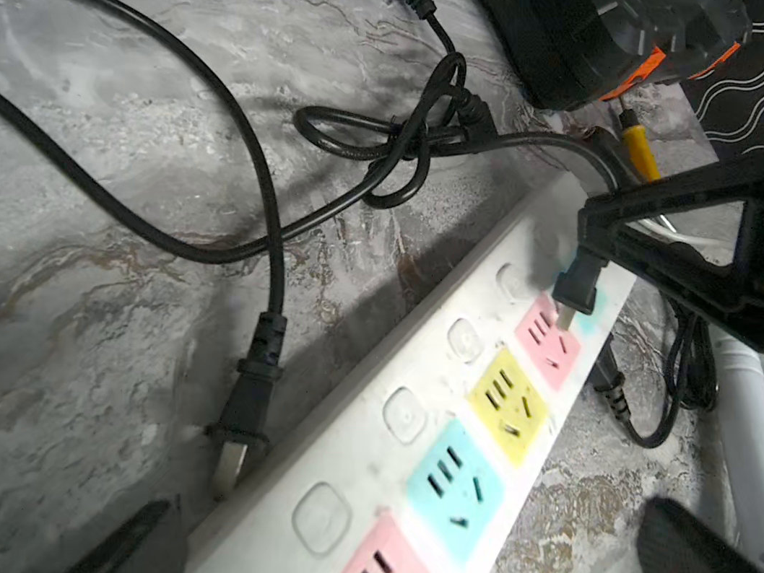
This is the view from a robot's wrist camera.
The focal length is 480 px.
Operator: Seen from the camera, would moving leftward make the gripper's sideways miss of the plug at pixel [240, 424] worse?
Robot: no
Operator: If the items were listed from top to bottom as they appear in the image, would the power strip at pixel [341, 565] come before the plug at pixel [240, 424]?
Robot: no
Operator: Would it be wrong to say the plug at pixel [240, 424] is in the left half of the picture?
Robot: no
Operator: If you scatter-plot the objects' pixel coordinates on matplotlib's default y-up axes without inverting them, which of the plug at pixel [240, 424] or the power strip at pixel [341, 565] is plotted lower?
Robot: the plug
